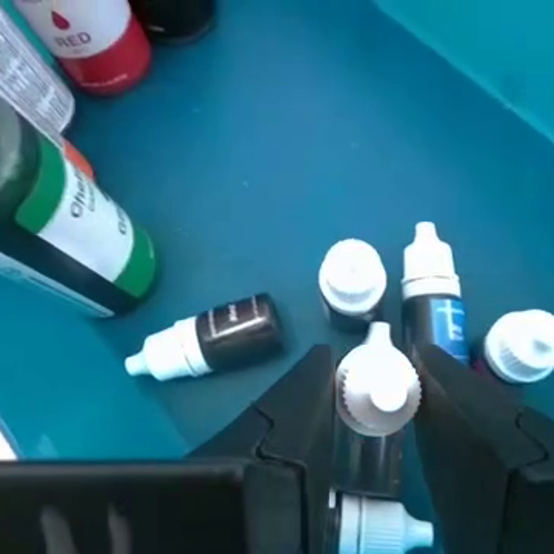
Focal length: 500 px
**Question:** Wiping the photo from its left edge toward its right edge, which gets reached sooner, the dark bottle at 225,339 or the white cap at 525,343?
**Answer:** The dark bottle

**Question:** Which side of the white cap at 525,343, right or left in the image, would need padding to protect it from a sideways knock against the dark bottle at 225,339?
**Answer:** Left

